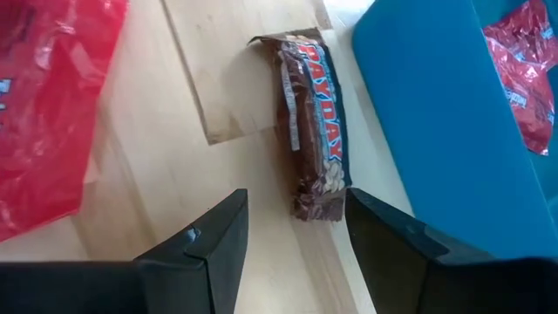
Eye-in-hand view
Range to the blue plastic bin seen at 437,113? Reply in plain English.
It's about 0.127 metres away.
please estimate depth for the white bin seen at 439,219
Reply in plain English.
There isn't a white bin in this view.
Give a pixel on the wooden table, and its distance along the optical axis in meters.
235,96, 0.134 metres
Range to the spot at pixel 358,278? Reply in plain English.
That's 0.145 metres.
